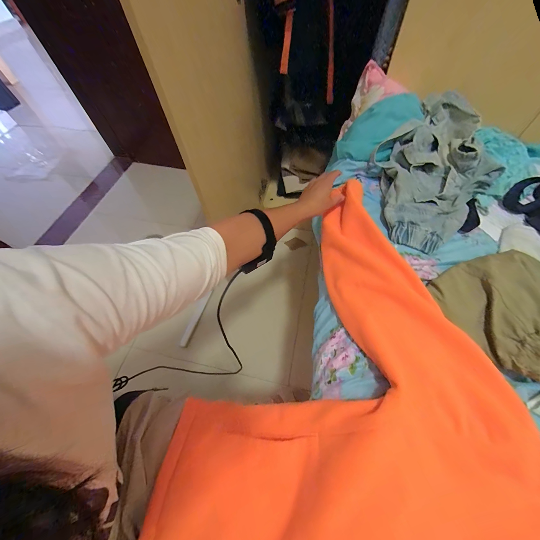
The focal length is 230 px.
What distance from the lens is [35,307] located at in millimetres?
155

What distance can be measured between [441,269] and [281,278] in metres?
0.606

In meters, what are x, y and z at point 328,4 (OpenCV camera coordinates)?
(0.124, -0.565, 0.498)

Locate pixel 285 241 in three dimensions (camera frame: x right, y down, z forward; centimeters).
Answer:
(6.8, -12.8, 104.6)

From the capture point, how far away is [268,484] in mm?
302

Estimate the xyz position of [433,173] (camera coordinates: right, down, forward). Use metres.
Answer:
(0.376, -0.222, 0.538)

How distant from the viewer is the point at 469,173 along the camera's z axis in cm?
53.7

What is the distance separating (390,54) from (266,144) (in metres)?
0.513

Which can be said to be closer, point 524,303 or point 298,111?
point 524,303

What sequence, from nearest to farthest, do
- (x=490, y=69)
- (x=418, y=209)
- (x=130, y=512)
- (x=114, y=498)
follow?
(x=114, y=498) < (x=130, y=512) < (x=418, y=209) < (x=490, y=69)

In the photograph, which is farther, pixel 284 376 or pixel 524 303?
pixel 284 376

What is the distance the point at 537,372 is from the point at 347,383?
26.0cm

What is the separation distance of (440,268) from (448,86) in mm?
467

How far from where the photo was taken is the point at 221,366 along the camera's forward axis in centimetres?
81.4

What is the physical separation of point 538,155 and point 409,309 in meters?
0.597

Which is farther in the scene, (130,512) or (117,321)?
(130,512)

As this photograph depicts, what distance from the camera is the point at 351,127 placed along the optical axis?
54.4 centimetres

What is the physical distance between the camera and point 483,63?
52.3 cm

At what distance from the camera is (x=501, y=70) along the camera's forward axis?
52.4 cm

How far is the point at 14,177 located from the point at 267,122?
1.589 metres

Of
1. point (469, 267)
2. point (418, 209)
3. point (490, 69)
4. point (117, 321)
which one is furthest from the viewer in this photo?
point (490, 69)

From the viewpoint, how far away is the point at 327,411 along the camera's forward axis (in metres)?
0.330

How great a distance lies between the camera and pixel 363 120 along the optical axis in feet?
1.709
